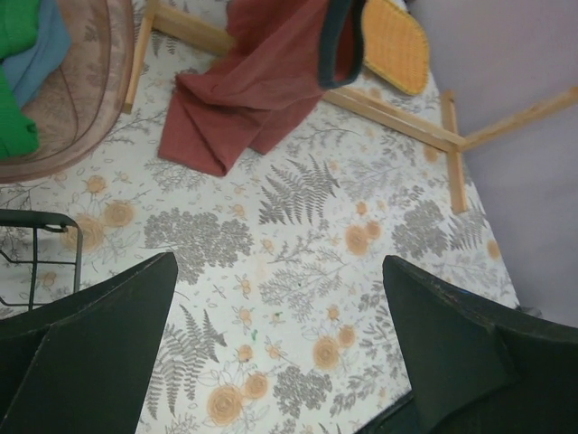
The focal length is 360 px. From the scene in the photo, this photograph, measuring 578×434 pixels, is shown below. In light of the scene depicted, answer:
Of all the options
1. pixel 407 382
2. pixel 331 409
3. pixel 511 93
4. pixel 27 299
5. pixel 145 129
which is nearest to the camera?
pixel 27 299

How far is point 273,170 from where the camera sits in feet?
1.63

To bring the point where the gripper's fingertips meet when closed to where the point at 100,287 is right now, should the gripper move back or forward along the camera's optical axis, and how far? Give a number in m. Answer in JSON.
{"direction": "back", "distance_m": 0.047}

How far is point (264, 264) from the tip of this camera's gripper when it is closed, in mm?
308

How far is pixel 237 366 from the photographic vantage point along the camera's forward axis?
0.41m

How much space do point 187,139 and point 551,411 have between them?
431mm

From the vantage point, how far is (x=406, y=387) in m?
0.52

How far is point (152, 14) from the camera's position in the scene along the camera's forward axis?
427 mm

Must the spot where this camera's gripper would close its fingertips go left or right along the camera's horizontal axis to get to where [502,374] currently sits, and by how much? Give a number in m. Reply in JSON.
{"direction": "right", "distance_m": 0.045}

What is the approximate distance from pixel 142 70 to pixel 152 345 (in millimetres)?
407

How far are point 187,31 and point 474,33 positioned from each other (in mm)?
606

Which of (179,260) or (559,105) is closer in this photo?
(179,260)

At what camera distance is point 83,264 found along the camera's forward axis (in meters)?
0.35

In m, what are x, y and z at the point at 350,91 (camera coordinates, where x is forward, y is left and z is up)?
(0.559, -0.109, 0.203)

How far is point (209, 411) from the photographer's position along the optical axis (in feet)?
1.24

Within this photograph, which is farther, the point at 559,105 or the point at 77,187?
the point at 559,105

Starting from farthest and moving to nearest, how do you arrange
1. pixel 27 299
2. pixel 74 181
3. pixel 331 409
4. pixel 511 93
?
pixel 511 93 > pixel 331 409 > pixel 74 181 > pixel 27 299

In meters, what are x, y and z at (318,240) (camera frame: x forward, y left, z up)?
(0.506, -0.052, -0.028)

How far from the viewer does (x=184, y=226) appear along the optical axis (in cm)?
41.6

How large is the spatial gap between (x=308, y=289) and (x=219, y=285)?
0.410ft

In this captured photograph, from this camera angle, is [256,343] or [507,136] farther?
[507,136]

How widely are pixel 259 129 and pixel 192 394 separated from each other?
336mm

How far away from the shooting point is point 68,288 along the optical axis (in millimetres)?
343

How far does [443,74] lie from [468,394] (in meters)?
0.87

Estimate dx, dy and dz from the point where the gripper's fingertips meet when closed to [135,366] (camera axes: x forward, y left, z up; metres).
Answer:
(-0.039, 0.045, -0.028)

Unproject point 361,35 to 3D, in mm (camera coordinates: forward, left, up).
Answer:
(362, -82, 190)

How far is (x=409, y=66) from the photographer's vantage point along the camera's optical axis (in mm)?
709
